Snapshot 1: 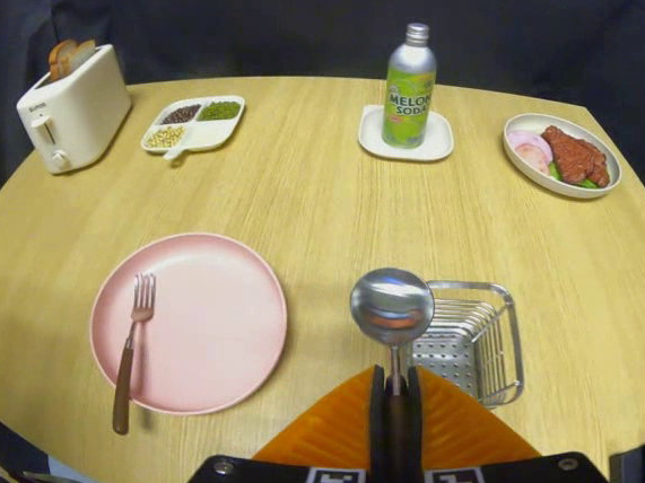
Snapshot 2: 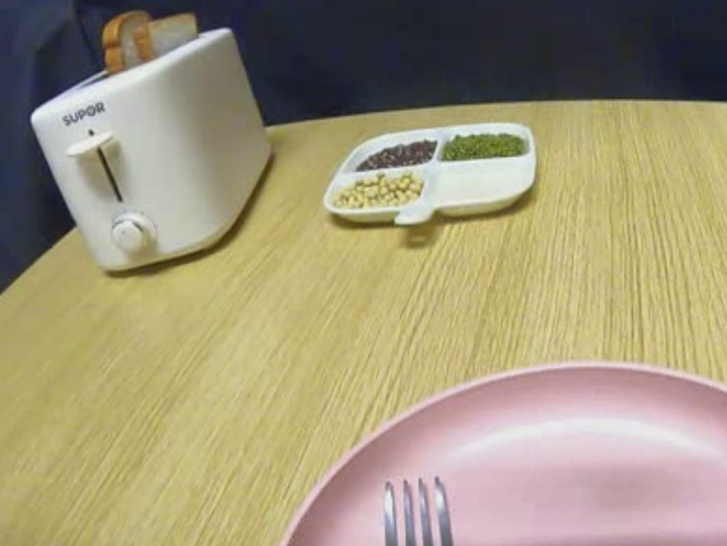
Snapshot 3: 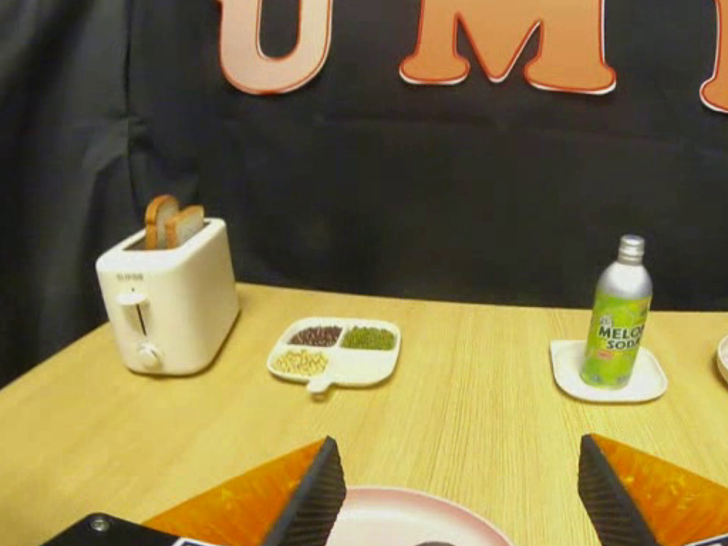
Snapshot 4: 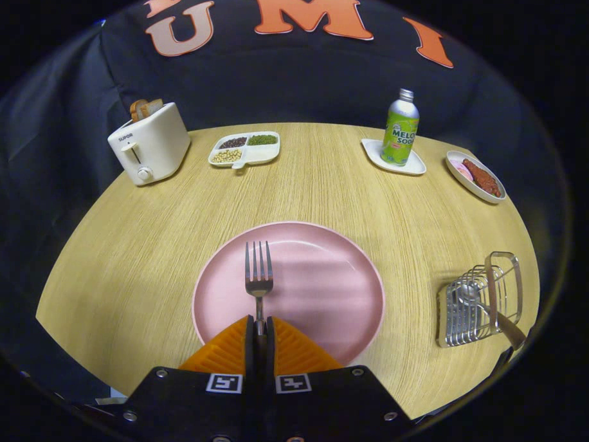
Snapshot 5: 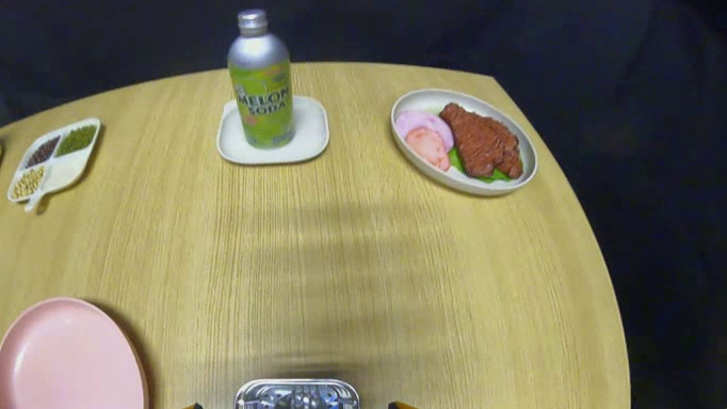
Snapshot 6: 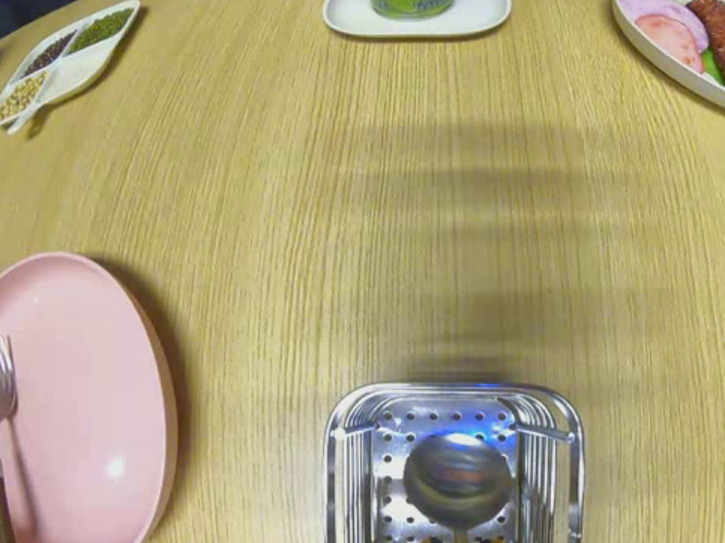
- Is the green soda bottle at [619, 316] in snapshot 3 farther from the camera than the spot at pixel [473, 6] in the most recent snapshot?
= Yes
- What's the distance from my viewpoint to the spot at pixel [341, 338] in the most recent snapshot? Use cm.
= 23.9
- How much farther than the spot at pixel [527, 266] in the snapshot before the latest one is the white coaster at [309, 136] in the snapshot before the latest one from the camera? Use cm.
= 7.9
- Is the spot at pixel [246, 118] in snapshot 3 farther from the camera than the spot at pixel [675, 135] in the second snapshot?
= Yes
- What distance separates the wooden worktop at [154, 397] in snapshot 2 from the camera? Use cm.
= 31.5
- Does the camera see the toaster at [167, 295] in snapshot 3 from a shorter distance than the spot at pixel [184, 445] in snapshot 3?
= No
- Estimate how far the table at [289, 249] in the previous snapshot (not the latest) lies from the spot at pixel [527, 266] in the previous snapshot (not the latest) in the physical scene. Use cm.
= 25.0
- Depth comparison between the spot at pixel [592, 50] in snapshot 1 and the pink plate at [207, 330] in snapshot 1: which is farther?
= spot at pixel [592, 50] in snapshot 1
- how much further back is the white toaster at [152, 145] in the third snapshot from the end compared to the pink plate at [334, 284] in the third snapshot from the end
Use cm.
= 8.8
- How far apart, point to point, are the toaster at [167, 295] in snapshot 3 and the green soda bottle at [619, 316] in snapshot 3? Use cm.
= 47.8
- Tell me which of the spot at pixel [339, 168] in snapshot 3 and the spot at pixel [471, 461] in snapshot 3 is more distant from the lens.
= spot at pixel [339, 168] in snapshot 3
